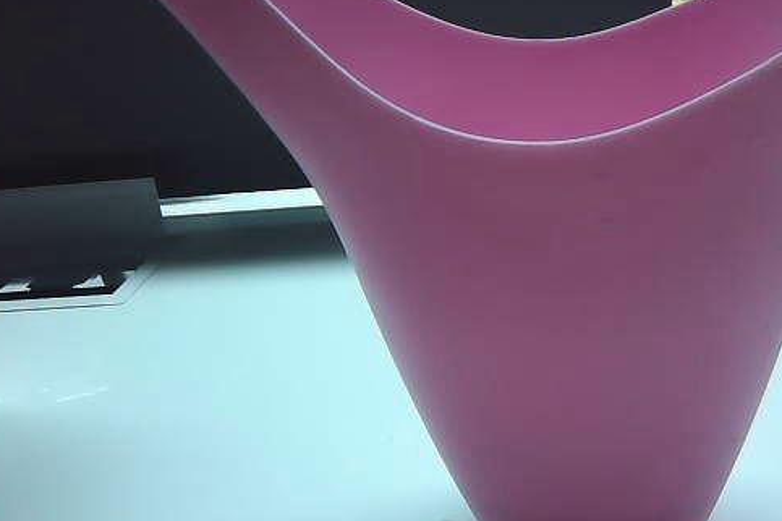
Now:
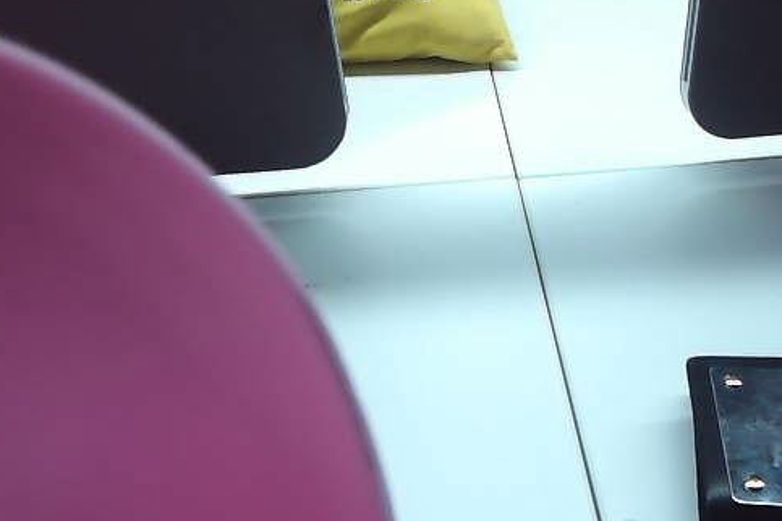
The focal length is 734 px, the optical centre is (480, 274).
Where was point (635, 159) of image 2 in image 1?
out of view
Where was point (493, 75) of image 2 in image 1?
hidden
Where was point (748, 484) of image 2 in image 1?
out of view
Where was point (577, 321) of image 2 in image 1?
out of view
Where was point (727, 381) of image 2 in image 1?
out of view
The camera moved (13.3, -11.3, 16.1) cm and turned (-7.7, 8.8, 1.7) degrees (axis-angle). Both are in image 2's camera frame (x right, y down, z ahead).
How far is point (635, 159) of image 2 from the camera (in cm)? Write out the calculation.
In image 1: out of view, so can't triangulate
Depth ~ 47.8 cm
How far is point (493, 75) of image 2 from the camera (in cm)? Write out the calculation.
In image 1: hidden, so can't triangulate
Depth ~ 61.0 cm
